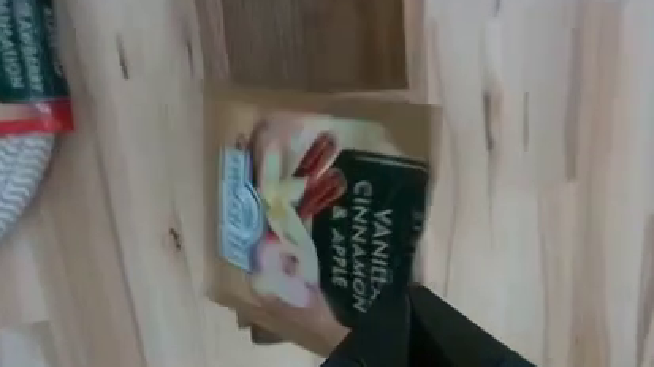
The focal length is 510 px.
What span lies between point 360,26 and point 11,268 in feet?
0.587

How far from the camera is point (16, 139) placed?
20.3 centimetres

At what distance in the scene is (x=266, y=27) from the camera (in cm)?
21.9

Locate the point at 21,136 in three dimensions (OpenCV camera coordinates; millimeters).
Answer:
(-115, -17, 203)

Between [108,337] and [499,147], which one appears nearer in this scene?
[108,337]

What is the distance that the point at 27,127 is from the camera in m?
0.201

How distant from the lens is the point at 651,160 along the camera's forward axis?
274 mm

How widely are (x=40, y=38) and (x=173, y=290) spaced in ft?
0.375

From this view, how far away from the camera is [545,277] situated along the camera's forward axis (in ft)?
0.902

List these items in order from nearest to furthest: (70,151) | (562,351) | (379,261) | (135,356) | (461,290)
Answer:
1. (379,261)
2. (70,151)
3. (135,356)
4. (461,290)
5. (562,351)

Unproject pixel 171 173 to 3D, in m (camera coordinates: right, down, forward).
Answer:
(-0.066, -0.004, 0.227)

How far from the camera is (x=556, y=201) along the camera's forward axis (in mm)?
267

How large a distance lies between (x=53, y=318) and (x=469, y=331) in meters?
0.209

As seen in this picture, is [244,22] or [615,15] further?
[615,15]

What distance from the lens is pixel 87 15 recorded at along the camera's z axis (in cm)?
21.0

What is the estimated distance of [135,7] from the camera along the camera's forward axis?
0.213m

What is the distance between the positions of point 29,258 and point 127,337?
5.4cm

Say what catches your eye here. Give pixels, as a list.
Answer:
- pale tea sachet (315, 228)
